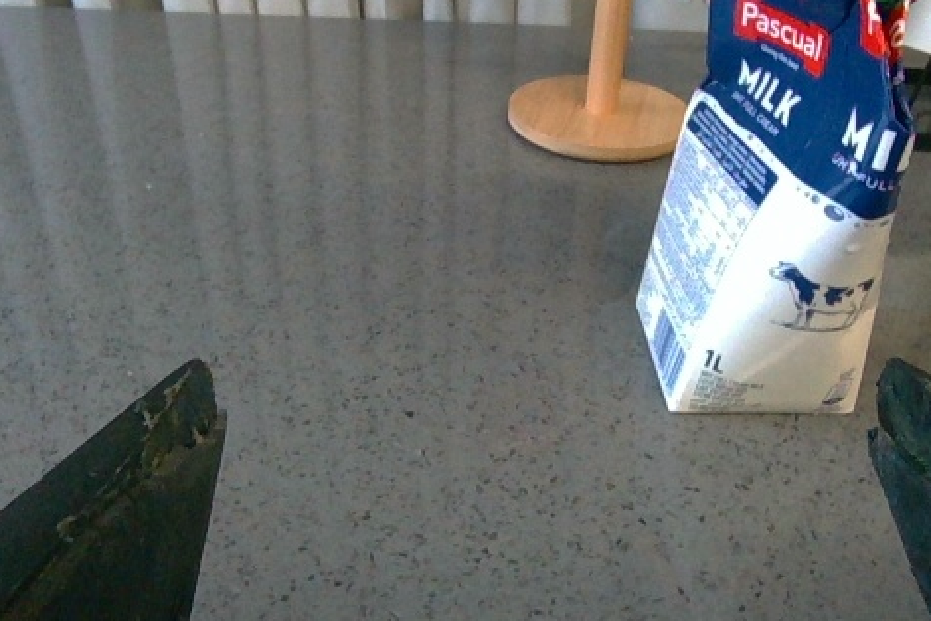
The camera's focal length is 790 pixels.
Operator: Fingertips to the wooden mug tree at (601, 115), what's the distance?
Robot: Close to 433 mm.
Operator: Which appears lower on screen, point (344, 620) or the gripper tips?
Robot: Point (344, 620) is lower in the 2D image.
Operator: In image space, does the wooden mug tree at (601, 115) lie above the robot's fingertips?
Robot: Yes.
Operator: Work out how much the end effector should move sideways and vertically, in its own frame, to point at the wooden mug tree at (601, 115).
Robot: Move the gripper 83 mm right and 139 mm down.
